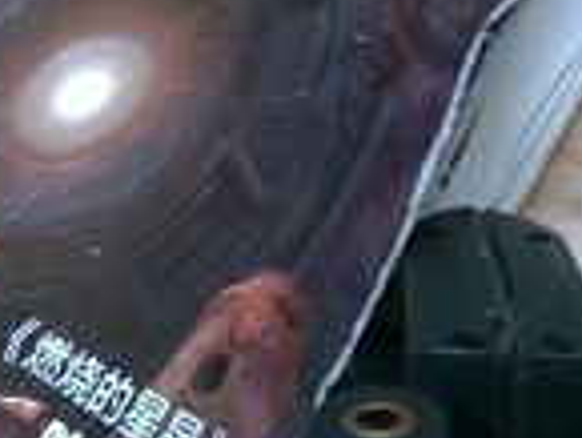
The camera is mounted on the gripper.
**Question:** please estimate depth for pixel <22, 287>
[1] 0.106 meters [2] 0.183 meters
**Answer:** [1] 0.106 meters

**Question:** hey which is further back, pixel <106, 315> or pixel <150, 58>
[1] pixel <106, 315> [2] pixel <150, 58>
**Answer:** [2] pixel <150, 58>

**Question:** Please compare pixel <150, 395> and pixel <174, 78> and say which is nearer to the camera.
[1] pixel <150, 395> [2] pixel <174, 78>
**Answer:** [1] pixel <150, 395>

